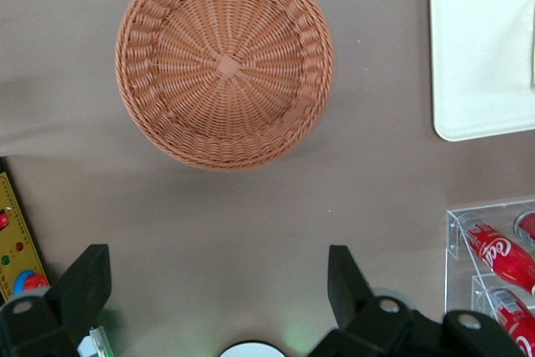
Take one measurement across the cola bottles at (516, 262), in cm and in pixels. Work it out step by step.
Physical size ≈ 5.0 cm
Endpoints: (503, 280), (525, 251)
Size in the image = sqrt((525 - 503)^2 + (280 - 251)^2) = 36 px
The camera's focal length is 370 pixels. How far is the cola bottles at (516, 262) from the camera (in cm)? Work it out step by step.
Distance = focal length * physical size / size in the image = 370 * 5.0 / 36 = 51.4 cm
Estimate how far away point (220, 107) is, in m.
0.555
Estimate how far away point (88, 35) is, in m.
0.540
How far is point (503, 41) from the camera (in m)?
0.545
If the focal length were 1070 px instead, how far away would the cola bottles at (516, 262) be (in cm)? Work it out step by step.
Distance = focal length * physical size / size in the image = 1070 * 5.0 / 36 = 148.6 cm
